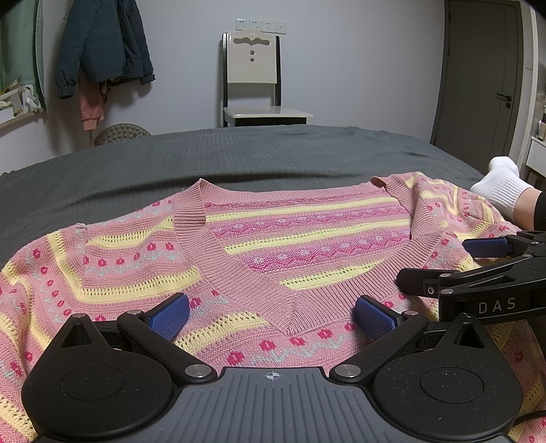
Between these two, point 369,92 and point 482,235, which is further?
point 369,92

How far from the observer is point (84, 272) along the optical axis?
0.136 metres

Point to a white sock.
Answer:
(498, 186)

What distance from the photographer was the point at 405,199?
24.7cm

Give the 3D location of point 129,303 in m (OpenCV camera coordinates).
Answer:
(-0.085, 0.042, 0.129)

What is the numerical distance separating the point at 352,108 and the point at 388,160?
1.679 meters

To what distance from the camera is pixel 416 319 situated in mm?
83

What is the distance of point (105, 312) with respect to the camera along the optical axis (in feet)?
0.389

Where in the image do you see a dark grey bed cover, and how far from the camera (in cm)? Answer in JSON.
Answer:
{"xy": [239, 153], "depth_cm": 35.0}

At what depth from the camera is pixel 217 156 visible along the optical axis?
336 millimetres

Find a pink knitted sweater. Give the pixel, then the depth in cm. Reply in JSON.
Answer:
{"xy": [239, 239], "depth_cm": 18.5}

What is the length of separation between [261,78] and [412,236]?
1.560m

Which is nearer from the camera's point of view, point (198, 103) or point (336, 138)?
point (336, 138)

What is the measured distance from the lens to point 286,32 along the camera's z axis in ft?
4.367

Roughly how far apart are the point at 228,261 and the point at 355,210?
0.130 metres

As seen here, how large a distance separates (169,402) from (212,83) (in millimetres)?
1714

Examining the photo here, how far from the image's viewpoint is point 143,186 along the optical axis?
0.255 meters

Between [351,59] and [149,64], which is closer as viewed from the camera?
[149,64]

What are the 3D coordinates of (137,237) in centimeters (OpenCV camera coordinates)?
(-10.1, 0.4, 17.1)

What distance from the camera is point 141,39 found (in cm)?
96.7
